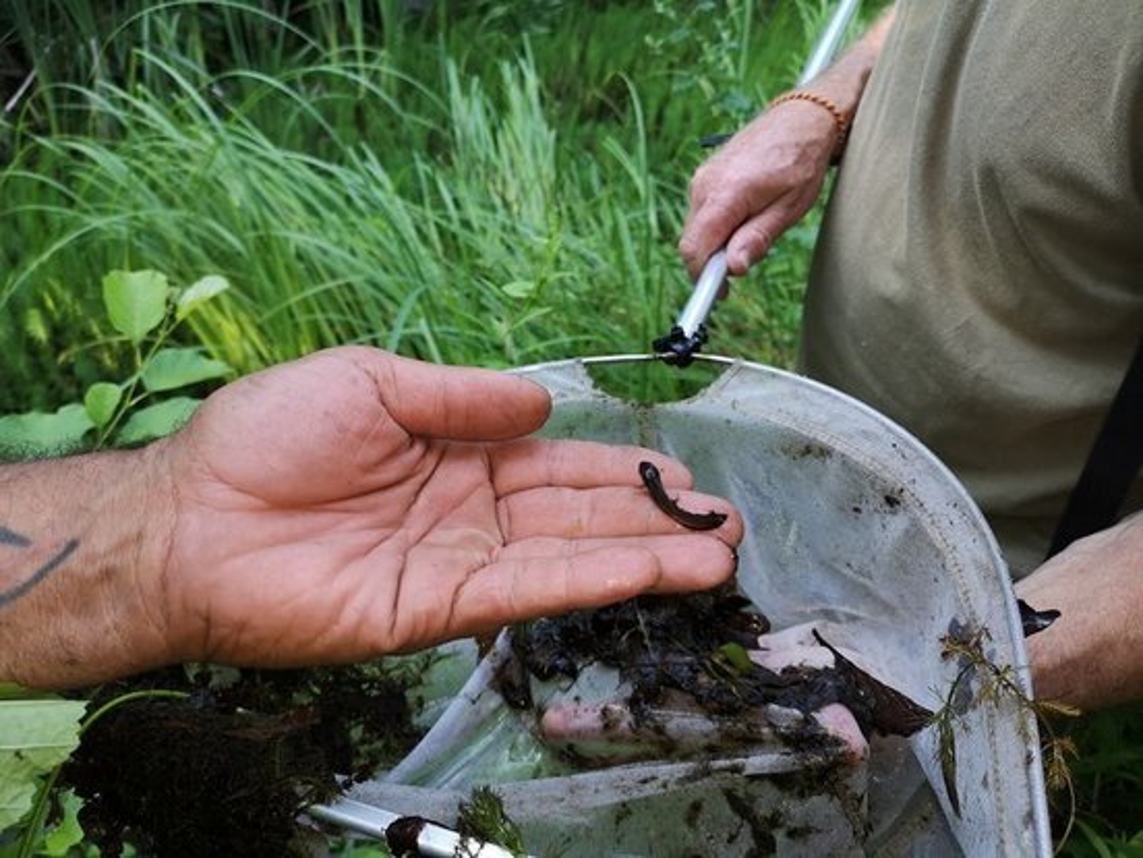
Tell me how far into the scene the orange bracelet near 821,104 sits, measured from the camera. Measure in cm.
Estimated at 143.7 cm.
